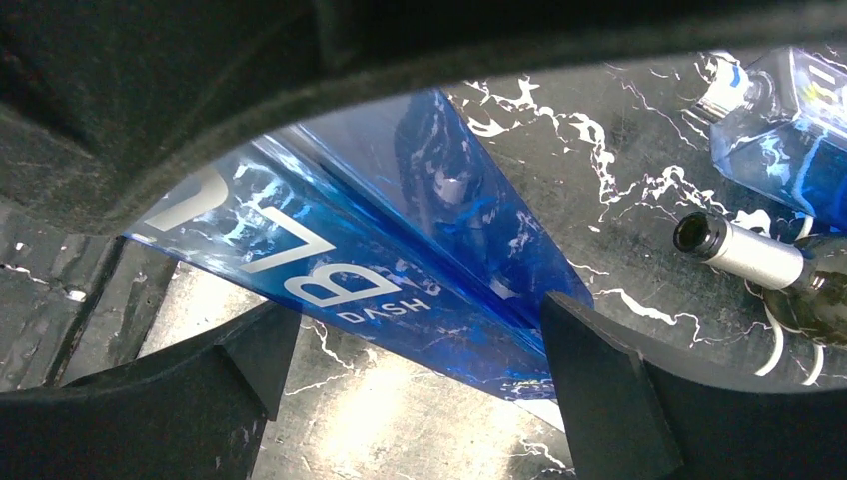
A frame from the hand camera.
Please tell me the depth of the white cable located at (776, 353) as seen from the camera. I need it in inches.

Roughly 11.3 inches.

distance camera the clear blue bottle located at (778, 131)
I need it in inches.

Roughly 9.4 inches.

